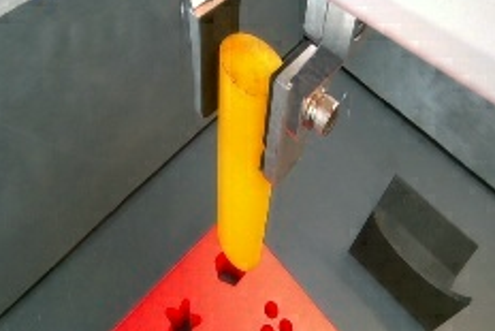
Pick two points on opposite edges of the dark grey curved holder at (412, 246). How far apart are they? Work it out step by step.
Actual span ≈ 11.3 cm
Edges: (385, 286), (448, 223)
Span in pixels = √((448 - 385)² + (286 - 223)²) = 89 px
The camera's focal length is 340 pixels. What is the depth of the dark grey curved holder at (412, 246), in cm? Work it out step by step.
Distance from the camera = focal length × actual span / span in pixels = 340 × 11.3 / 89 = 43.2 cm
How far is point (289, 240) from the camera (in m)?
0.45
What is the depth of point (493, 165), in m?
0.50
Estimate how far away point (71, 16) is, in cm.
39.0
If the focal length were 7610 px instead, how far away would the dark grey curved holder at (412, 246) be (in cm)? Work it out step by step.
Distance from the camera = focal length × actual span / span in pixels = 7610 × 11.3 / 89 = 966.2 cm
